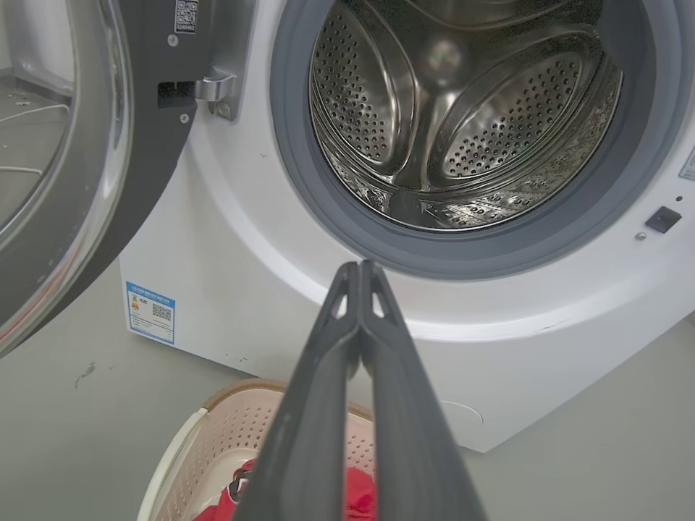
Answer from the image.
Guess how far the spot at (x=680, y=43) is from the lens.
about 22.9 centimetres
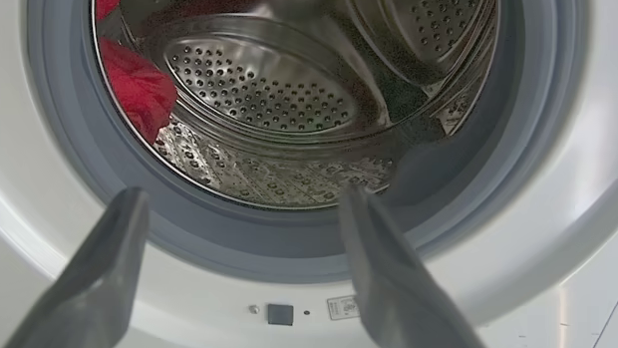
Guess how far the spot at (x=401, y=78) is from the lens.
about 71.2 centimetres
